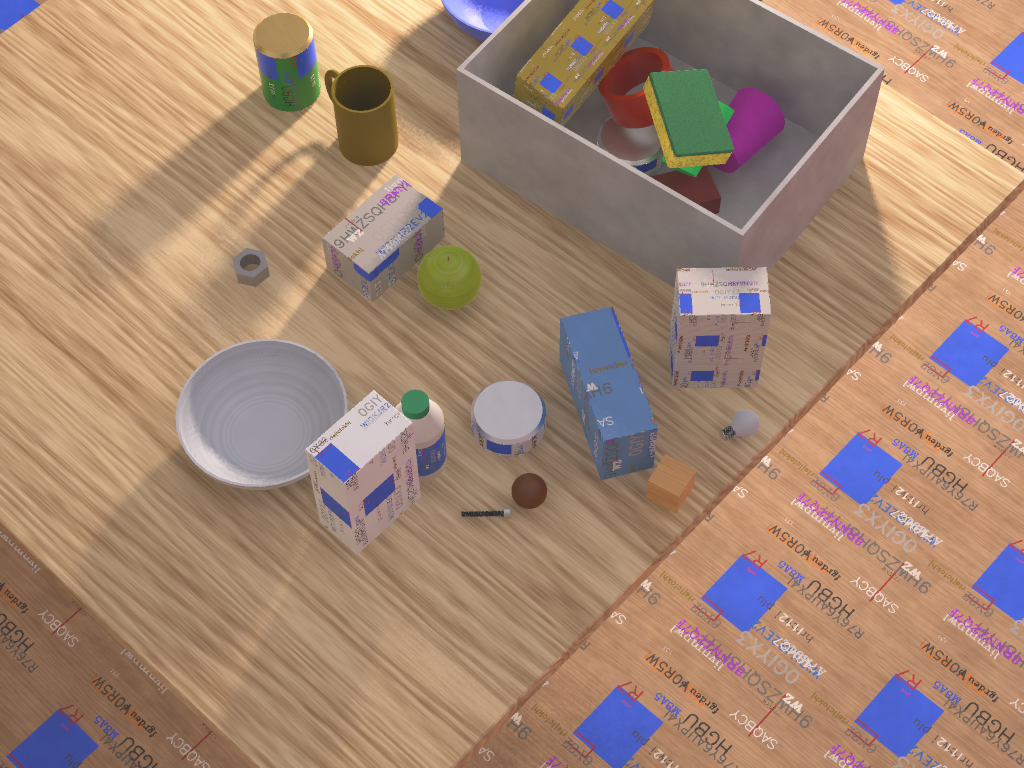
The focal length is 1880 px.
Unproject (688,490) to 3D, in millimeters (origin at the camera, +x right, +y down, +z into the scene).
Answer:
(195, 118, 2083)

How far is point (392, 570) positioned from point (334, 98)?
1.943 ft

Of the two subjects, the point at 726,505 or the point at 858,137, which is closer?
the point at 858,137

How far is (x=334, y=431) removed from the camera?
1952 mm

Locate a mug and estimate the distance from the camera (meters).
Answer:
[364,113], 2.252 meters

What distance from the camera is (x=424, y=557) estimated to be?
205.9cm

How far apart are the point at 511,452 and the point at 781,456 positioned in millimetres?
1037

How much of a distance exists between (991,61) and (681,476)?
5.663 ft

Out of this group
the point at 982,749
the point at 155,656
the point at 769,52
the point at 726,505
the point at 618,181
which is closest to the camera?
the point at 155,656

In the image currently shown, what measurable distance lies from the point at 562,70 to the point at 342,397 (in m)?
0.473

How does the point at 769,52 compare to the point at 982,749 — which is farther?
the point at 982,749

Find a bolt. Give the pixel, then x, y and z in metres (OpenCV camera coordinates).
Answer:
(503,513), at (-0.009, 0.143, 2.075)

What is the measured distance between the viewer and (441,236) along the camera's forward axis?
227.2 cm

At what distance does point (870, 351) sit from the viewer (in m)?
3.153

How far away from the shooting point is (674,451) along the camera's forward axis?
2.124m

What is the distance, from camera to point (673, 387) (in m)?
2.165

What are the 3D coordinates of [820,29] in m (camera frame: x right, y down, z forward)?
(0.578, -0.664, 3.523)

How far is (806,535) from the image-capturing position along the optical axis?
9.763 feet

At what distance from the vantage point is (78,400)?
2167 mm
